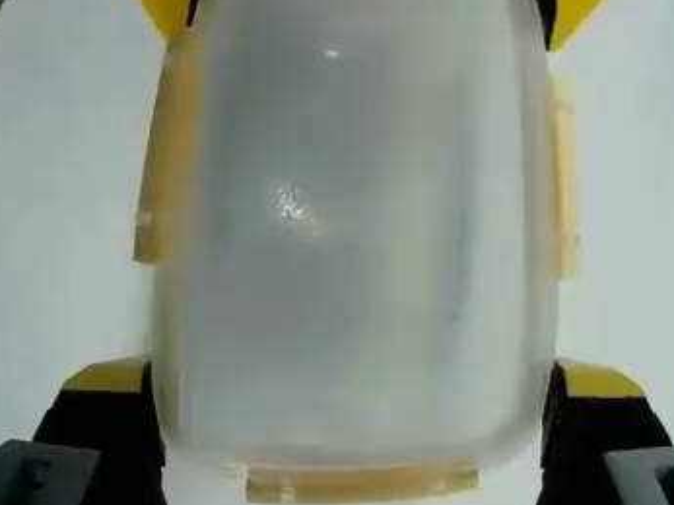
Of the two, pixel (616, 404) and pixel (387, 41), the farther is pixel (387, 41).
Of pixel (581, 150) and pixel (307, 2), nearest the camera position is pixel (307, 2).
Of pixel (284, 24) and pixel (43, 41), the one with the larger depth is pixel (43, 41).
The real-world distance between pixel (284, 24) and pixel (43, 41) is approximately 0.138 metres.
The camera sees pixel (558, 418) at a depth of 0.080 metres.
